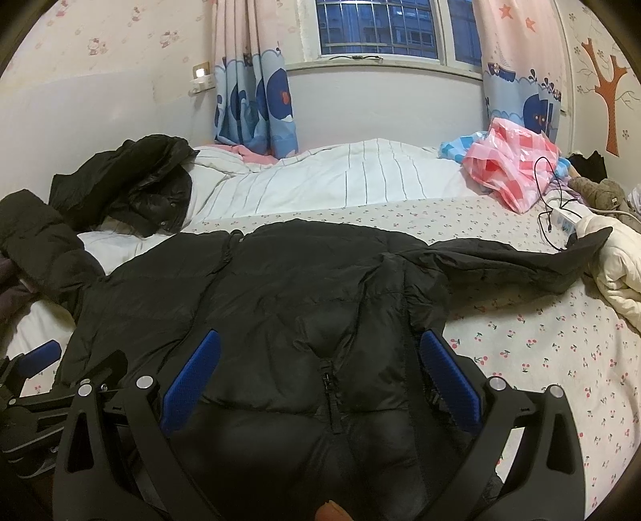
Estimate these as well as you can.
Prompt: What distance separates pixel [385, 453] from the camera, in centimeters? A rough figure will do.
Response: 15

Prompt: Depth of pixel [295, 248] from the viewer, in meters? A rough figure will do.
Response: 0.37

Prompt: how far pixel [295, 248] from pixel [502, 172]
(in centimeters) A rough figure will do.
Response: 63

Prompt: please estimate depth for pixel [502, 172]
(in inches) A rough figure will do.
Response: 21

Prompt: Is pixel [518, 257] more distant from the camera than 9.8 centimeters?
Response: yes

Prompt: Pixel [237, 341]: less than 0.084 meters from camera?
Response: no

